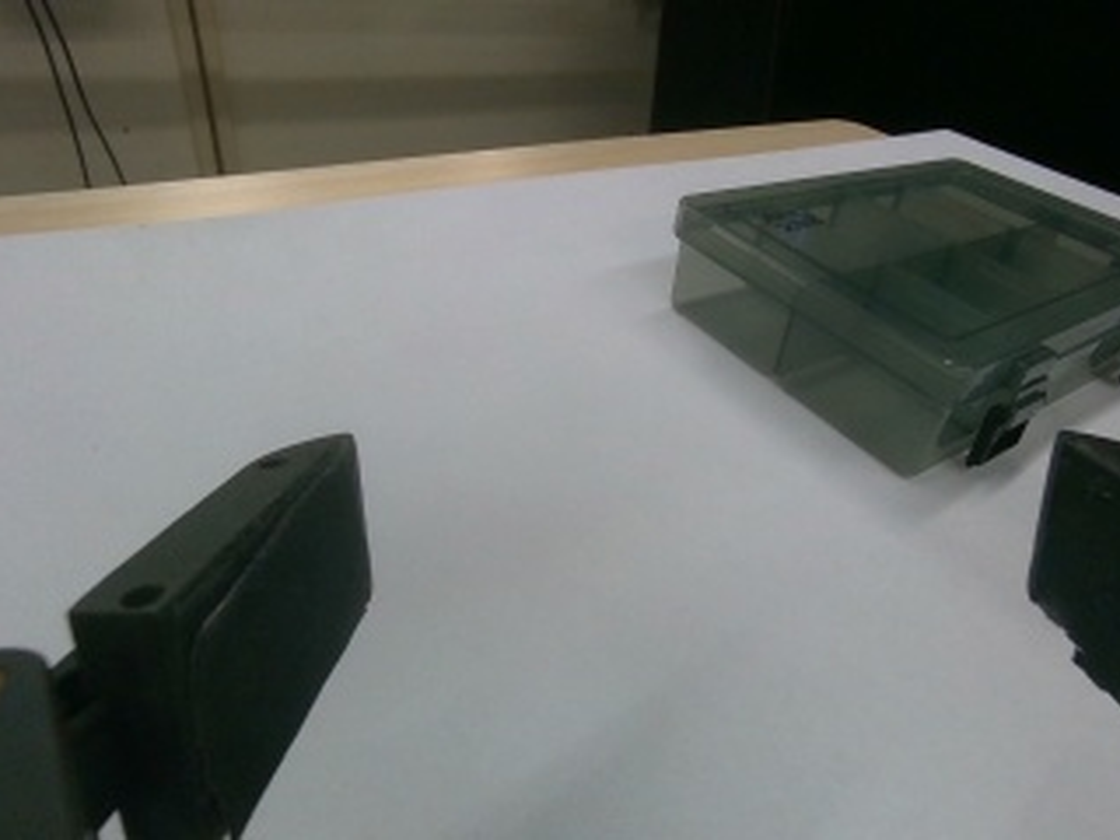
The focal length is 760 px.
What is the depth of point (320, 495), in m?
0.082
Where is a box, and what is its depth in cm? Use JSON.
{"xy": [932, 295], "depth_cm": 26.7}
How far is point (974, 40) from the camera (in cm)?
105.1
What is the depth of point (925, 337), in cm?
23.2
